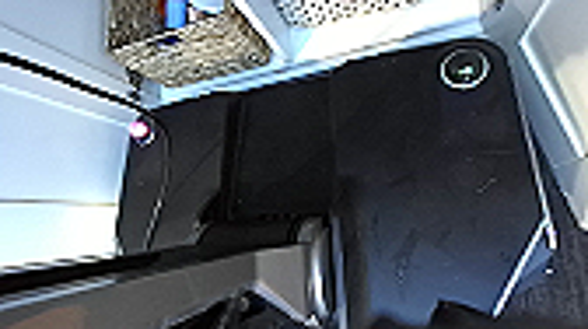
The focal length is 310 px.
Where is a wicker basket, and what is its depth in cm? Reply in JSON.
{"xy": [215, 47], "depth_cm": 64.7}
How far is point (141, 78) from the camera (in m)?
0.789
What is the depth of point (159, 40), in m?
0.618
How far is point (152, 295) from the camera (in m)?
0.159
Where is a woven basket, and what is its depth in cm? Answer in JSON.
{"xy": [323, 15], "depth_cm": 66.5}
